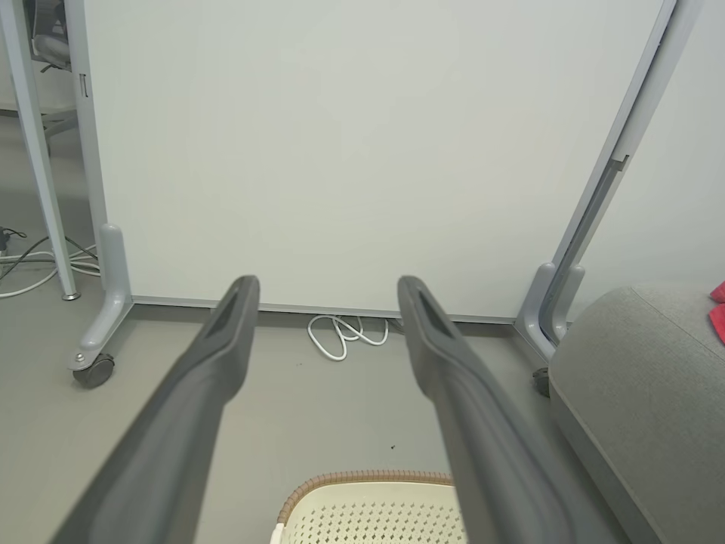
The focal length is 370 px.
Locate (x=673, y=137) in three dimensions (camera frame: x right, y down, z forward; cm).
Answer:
(63.3, -27.5, 75.4)

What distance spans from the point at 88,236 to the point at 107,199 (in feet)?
1.984

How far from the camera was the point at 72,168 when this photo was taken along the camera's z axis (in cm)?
139.6

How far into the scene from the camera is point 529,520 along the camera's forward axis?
5.0 cm

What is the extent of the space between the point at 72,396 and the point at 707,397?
946 mm

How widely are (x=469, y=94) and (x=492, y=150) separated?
0.392 ft

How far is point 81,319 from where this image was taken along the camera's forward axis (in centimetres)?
78.7

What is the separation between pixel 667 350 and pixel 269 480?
23.50 inches

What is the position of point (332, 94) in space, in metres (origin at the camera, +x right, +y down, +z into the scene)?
(-0.052, -0.309, 0.627)

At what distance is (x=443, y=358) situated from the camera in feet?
0.244

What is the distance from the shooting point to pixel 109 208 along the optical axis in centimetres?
67.0

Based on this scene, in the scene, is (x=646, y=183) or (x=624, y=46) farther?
(x=646, y=183)

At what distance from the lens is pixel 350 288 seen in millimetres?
838

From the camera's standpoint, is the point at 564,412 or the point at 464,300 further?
the point at 464,300

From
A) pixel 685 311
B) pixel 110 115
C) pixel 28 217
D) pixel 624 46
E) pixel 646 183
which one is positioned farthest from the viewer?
pixel 28 217

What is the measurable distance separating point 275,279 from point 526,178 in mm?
565

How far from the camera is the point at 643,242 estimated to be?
2.913 feet

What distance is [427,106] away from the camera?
66.1 cm

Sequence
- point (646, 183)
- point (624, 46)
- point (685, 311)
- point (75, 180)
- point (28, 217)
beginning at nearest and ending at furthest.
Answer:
point (685, 311)
point (624, 46)
point (646, 183)
point (28, 217)
point (75, 180)

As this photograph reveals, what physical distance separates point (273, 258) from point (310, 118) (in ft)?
0.967

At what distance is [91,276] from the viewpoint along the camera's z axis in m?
0.919

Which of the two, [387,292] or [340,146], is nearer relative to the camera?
[340,146]

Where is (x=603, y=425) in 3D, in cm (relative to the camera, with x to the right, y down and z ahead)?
(36.7, 23.3, 57.7)
